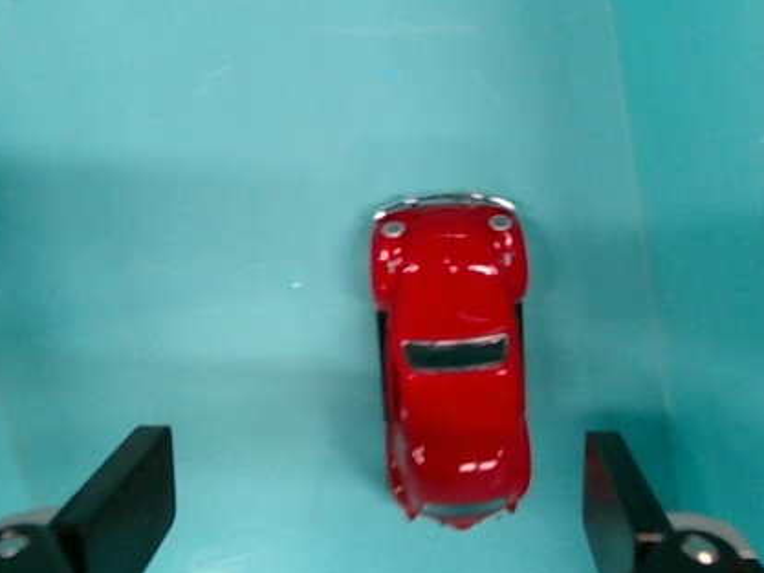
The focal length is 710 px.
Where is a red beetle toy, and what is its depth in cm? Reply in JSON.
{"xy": [449, 361], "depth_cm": 18.6}
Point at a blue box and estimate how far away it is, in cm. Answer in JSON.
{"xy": [720, 114], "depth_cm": 17.2}
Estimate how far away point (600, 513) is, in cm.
13.4
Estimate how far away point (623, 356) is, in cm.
23.6
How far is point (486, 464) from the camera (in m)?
0.188
